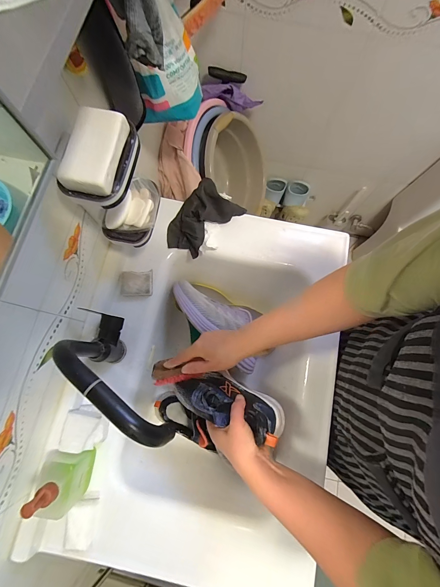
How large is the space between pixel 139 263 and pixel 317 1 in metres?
0.712

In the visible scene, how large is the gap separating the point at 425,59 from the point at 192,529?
118.8cm

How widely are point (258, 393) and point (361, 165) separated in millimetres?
1013

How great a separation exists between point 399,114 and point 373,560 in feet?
3.521

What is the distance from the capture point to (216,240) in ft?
1.942

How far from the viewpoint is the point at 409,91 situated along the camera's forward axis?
0.757 metres

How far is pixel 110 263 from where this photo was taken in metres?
0.551

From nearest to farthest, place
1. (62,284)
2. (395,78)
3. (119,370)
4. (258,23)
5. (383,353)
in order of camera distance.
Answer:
(383,353) → (62,284) → (119,370) → (258,23) → (395,78)

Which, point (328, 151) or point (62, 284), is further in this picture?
point (328, 151)

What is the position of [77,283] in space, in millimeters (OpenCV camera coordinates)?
(-257, -18, 481)

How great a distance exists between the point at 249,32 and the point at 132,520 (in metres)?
1.103

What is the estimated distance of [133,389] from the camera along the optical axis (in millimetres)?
531

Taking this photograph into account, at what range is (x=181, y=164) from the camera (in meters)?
0.715

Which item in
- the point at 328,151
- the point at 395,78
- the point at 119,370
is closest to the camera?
the point at 119,370

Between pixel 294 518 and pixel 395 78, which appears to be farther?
pixel 395 78

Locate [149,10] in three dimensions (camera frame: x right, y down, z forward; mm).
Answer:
(-84, -336, 316)

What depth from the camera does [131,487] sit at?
495 mm

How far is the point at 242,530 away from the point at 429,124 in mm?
1197

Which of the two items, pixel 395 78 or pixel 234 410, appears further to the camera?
pixel 395 78

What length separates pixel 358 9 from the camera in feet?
1.961

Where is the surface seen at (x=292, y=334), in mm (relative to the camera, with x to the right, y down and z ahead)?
(112, 63, 408)

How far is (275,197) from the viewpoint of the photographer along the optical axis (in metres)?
1.226

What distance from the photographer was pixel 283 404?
1.841 feet
